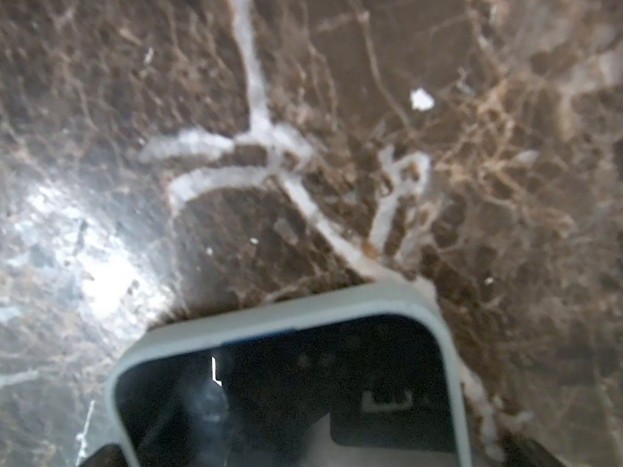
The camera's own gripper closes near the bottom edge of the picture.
To center the phone located at x=291, y=439 on the tool axis, the gripper moves 0.5 cm to the left and 1.0 cm up.
Taken left-right from the claw, the pale grey case located at x=279, y=312 is located 0.7 cm to the left.
The approach-axis offset between the TCP and the pale grey case located at x=279, y=312 is 0.6 cm.
In the tool frame, the up-or-down offset from the tool line to the pale grey case located at x=279, y=312 is 3.8 cm up.
Along the camera's viewing axis, the phone located at x=291, y=439 is 8.8 cm out.
